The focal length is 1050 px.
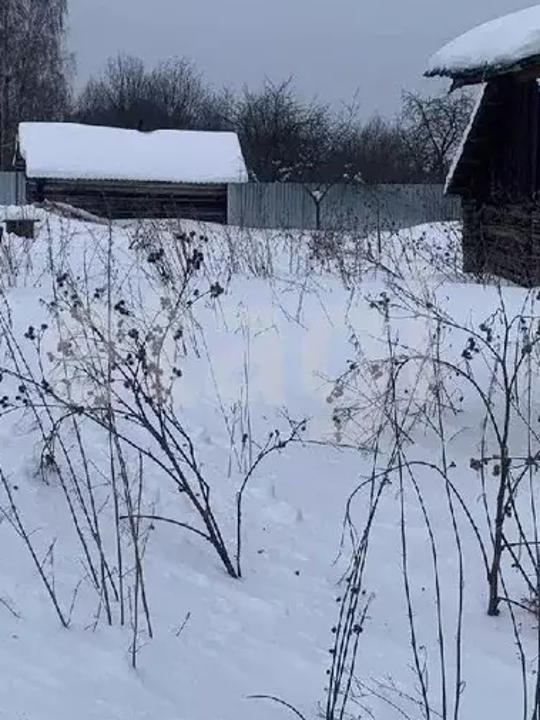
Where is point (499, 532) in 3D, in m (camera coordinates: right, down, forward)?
(0.77, 0.58, 3.53)

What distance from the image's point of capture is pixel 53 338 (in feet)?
25.2

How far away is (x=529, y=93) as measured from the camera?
1496 centimetres

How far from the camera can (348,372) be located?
624 centimetres

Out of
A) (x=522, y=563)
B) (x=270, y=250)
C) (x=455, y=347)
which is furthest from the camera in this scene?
(x=270, y=250)

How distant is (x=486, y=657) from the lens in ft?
11.3

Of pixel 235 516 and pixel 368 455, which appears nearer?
pixel 235 516

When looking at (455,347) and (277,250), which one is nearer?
(455,347)

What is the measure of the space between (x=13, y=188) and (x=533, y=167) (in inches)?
785

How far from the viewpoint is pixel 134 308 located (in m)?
8.19

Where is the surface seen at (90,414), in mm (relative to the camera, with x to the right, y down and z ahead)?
(-669, 202, 3900)

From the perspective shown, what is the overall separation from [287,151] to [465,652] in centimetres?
3353

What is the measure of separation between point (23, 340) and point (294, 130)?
29.7 metres

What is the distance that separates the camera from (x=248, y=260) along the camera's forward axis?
11.5 metres

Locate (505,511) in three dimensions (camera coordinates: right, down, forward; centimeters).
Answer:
(79, 51, 355)

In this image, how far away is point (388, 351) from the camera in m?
7.20

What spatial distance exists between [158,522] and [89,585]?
799mm

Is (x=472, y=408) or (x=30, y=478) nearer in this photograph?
(x=30, y=478)

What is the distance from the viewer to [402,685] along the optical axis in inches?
124

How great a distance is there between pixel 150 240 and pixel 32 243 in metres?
5.55

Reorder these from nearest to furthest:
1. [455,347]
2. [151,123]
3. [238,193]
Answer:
[455,347]
[238,193]
[151,123]

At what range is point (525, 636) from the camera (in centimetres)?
362

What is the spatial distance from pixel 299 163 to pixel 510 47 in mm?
29570
